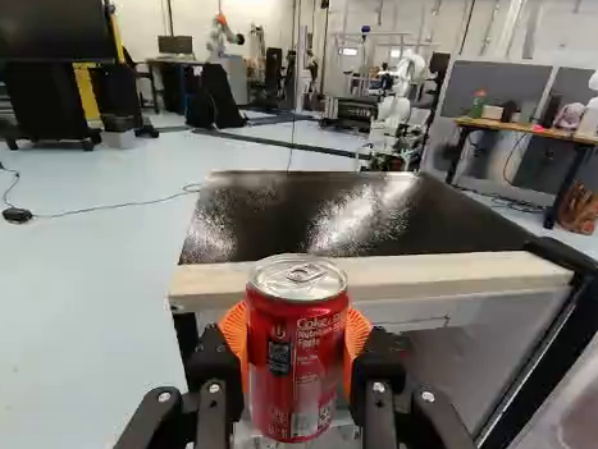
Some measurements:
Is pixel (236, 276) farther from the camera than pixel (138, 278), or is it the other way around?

pixel (138, 278)

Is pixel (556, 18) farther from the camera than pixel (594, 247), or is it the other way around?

pixel (556, 18)

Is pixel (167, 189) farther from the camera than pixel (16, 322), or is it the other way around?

pixel (167, 189)

